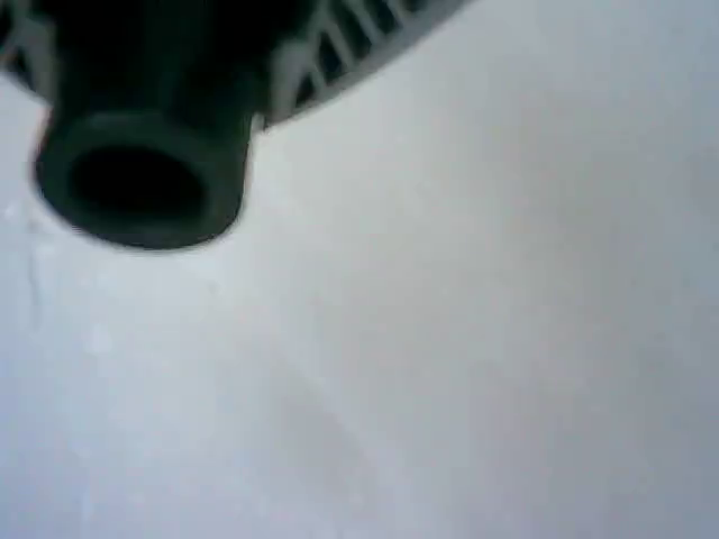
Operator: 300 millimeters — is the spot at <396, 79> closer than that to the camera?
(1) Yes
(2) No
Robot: 1
